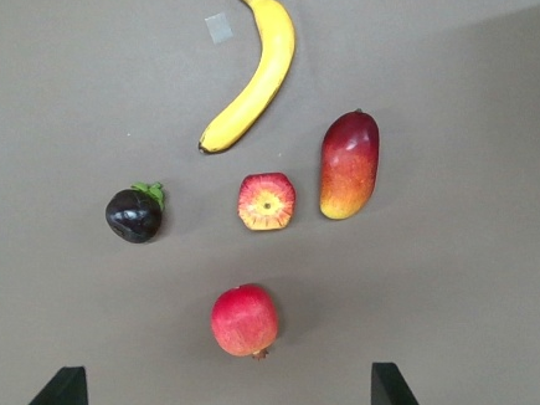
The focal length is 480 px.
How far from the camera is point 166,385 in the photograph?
605 mm

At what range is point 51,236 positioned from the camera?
57.4cm

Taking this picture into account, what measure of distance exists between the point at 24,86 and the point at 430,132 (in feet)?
1.56

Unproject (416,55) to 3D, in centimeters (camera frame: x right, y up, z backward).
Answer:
(17.0, 17.1, -55.6)

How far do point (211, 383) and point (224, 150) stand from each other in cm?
29.1

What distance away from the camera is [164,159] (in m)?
0.56

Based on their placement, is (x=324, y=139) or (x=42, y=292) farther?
(x=42, y=292)

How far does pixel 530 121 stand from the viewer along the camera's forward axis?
1.865ft

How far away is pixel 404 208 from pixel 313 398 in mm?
265

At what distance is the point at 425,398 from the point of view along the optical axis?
0.62 meters

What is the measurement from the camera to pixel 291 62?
553mm

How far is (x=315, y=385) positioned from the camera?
61.0 centimetres

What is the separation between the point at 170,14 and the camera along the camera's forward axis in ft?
1.78

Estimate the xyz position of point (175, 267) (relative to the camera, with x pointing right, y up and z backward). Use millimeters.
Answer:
(-114, -79, -583)

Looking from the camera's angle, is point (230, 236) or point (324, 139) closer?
point (324, 139)

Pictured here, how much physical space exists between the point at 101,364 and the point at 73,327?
0.06 m

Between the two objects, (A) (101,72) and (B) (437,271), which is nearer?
(A) (101,72)

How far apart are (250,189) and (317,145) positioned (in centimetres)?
9.9

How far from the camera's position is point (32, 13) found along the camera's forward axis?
537 mm

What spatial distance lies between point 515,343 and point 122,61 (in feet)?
1.94

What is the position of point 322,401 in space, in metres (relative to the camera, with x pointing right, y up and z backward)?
(0.066, -0.252, -0.613)
